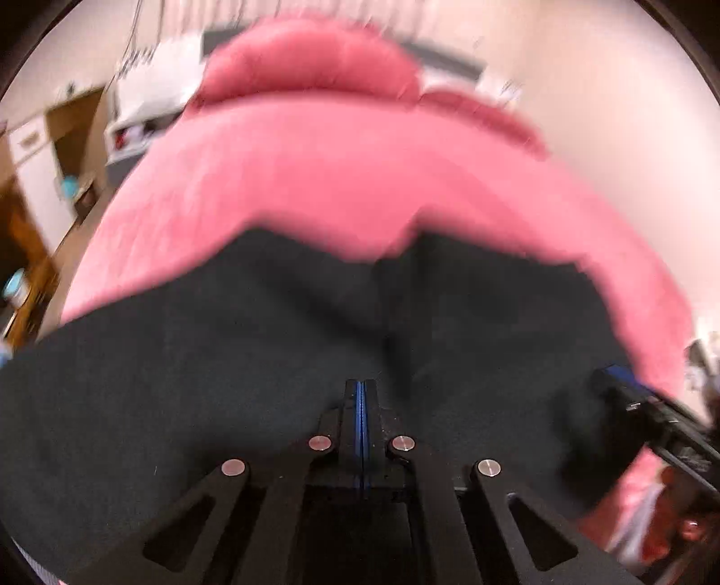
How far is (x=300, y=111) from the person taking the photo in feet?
1.848

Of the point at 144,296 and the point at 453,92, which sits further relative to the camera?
the point at 453,92

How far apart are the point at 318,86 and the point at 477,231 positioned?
2.736ft

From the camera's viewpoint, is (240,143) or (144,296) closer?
(144,296)

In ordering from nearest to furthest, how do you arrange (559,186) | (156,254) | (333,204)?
(156,254)
(333,204)
(559,186)

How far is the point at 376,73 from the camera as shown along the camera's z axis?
2.383 feet

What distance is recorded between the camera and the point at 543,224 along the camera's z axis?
38.3cm

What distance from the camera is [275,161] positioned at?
347mm

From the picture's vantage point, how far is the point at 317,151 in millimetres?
387

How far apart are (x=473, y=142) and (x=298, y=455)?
0.889m

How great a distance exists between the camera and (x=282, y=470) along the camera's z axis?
0.066 metres

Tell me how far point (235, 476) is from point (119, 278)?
0.233 metres

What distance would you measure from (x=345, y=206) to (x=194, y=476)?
0.281m

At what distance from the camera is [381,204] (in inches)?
11.94

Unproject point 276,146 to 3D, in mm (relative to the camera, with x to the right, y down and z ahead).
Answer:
(-130, -271, 386)

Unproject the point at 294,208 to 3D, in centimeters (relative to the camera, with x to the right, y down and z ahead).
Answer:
(-6.4, -10.9, 27.4)

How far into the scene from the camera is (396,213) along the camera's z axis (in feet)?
0.963

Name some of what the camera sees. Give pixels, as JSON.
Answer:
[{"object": "garment", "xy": [225, 351]}, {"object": "white nightstand", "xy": [149, 104]}]
